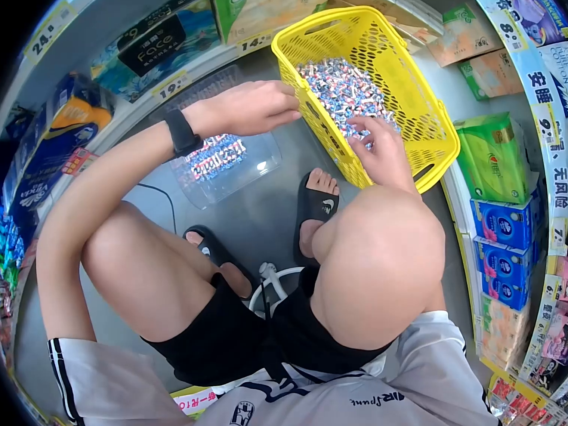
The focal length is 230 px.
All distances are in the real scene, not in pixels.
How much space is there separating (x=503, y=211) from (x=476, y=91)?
0.441 meters

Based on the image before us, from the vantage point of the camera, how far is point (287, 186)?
0.675m

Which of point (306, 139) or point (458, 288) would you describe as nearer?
point (306, 139)

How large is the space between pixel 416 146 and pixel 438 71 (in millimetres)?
310

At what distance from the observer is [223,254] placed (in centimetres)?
66.0

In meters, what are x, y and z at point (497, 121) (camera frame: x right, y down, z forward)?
(0.537, -0.261, 0.367)

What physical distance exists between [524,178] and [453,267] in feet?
1.910

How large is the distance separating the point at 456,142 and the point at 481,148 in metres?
0.105

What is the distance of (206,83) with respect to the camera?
0.579 m

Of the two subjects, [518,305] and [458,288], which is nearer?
[518,305]

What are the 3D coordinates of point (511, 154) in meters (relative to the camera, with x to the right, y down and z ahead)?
(0.575, -0.171, 0.358)

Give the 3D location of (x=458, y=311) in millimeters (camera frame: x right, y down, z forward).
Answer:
(924, 534, 894)

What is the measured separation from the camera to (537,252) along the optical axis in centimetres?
41.5

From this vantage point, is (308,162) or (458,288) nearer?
(308,162)

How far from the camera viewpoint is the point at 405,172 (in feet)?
1.009

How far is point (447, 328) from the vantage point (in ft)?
0.805

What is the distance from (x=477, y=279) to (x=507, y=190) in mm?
447

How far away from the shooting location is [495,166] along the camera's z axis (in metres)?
0.427

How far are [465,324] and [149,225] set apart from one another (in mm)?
1514

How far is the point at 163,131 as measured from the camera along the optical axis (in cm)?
21.9

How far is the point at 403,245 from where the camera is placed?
146 millimetres
